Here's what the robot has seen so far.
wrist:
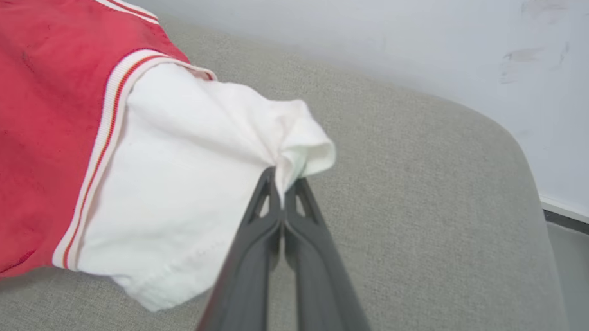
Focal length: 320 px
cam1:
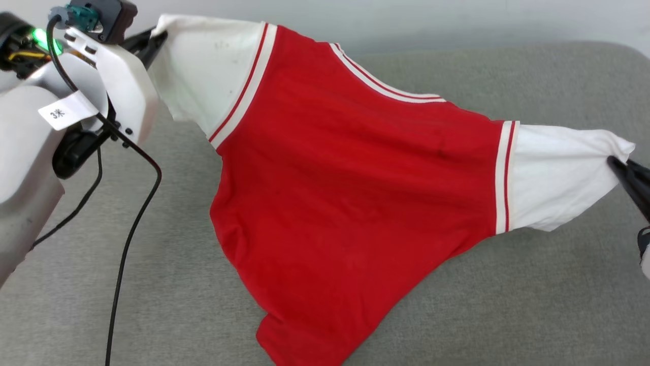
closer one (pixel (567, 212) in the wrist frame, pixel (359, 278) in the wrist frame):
pixel (359, 278) in the wrist frame
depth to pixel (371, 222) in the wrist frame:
29 cm
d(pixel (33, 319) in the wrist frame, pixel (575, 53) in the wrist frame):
70 cm
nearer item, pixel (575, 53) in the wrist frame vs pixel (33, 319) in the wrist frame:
pixel (33, 319) in the wrist frame
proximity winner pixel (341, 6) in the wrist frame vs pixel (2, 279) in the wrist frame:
pixel (2, 279) in the wrist frame
